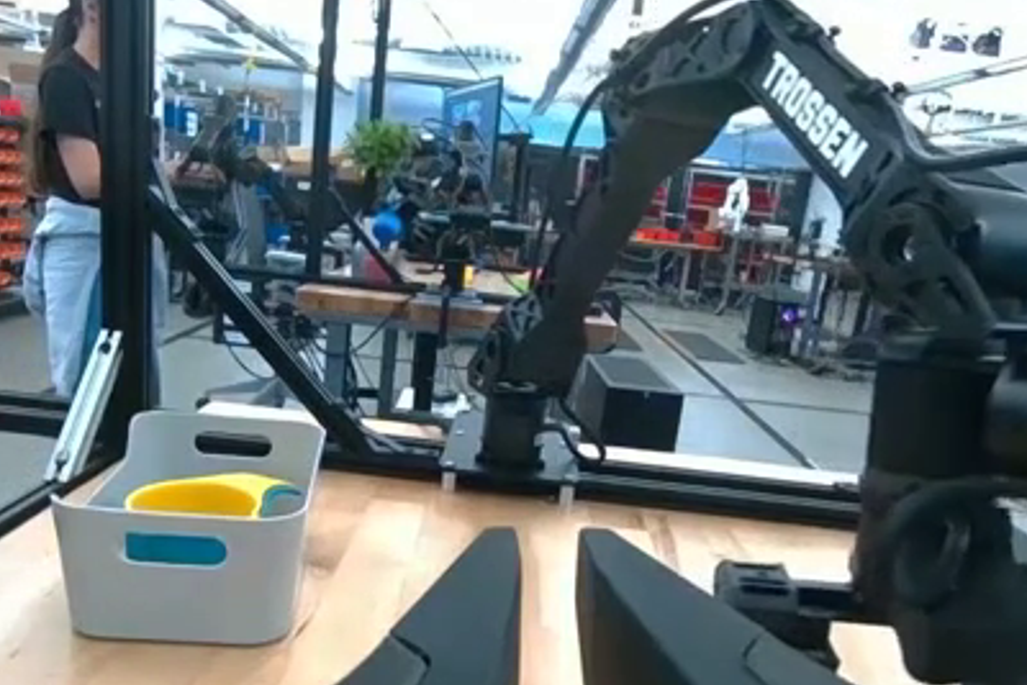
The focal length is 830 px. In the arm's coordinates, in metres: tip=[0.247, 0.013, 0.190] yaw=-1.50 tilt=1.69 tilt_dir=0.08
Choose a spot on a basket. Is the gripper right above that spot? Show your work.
Basket: at (196, 570)
Spot straight below the gripper: below the picture
Error right in the picture ≈ -0.141 m
Error up in the picture ≈ 0.305 m
Picture right, in the arm's axes = (cos(yaw), sin(yaw)) = (cos(-1.50), sin(-1.50)) = (0.071, -0.997)
Picture up, in the arm's axes = (-sin(yaw), cos(yaw)) = (0.997, 0.071)
Move = error right · picture right + error up · picture up = -0.141 · (0.071, -0.997) + 0.305 · (0.997, 0.071) = (0.294, 0.162) m
New position = tip + move = (0.247, 0.013) + (0.294, 0.162) = (0.541, 0.175) m
Distance to move = √(0.294² + 0.162²) = 0.336 m
Lined up (within 0.02 m)? 0.336 ≥ 0.02, so no
